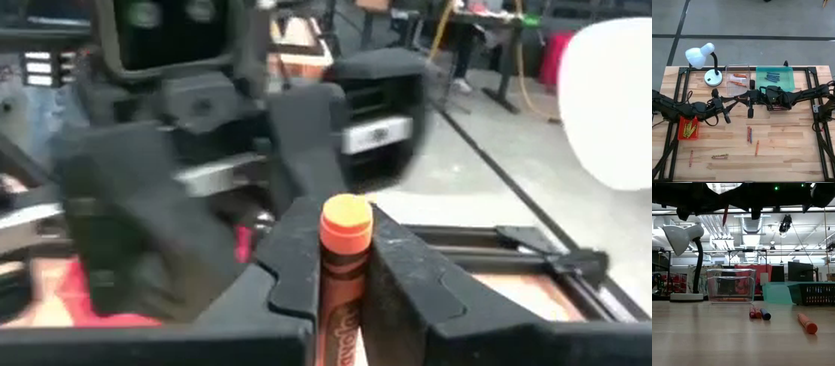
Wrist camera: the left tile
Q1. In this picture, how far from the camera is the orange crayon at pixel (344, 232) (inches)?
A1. 3.4 in

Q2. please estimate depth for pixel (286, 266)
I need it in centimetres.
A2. 7.5 cm

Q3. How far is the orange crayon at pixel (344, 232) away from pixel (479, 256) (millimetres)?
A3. 537 mm

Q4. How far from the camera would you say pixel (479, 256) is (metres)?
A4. 0.587 m

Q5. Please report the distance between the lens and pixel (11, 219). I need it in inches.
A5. 5.3 in

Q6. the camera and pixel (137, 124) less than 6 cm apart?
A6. nope

